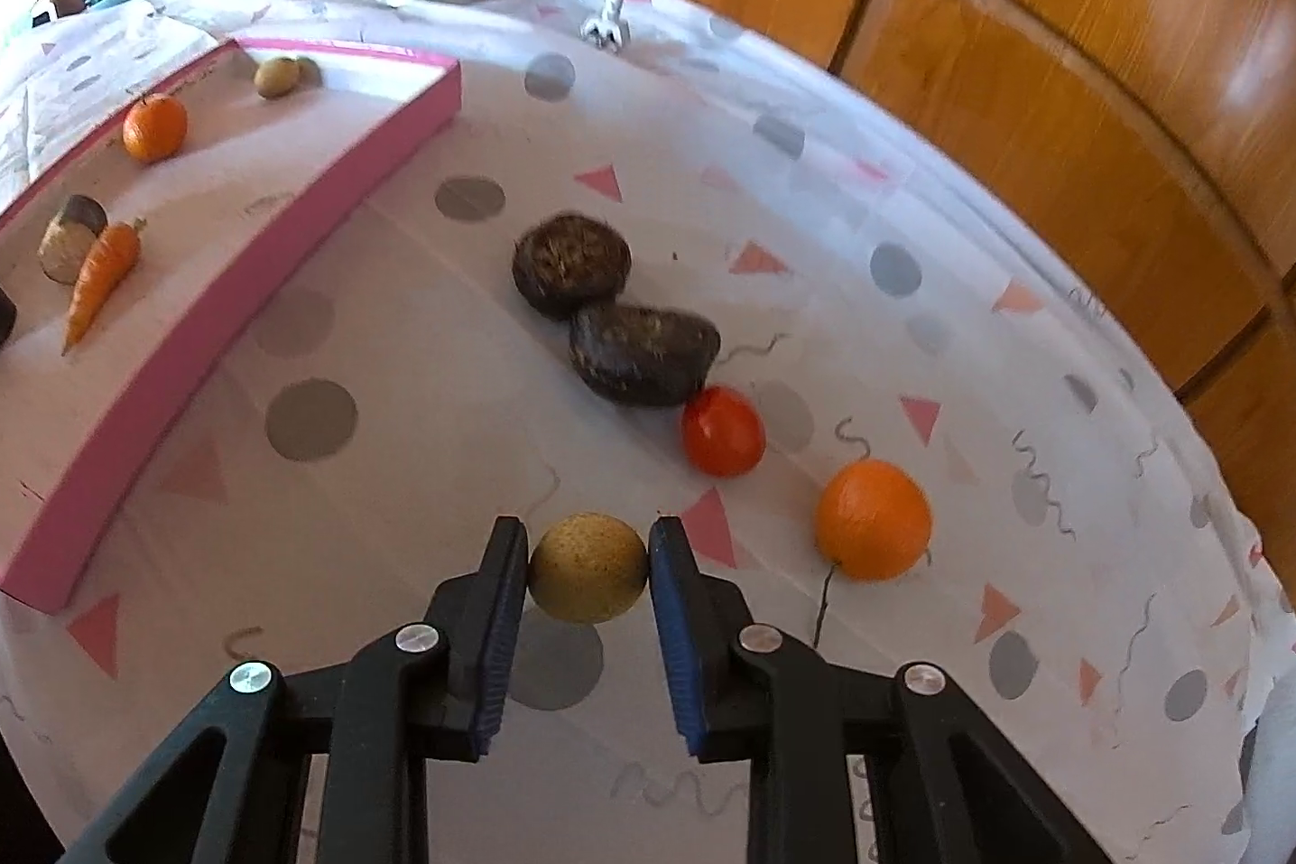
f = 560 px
Operator: To reach the orange at pixel (871, 518), does the small yellow fruit at pixel (590, 563) need to go left or right, judging by the image?
Robot: right
Operator: On the screen, to get to the small yellow fruit at pixel (590, 563), which vertical direction does the red tomato at pixel (721, 421) need to take?
Robot: down
Operator: The orange at pixel (871, 518) is the destination. Which way should the pink tray at pixel (219, 236) be pushed: left or right?
Robot: right
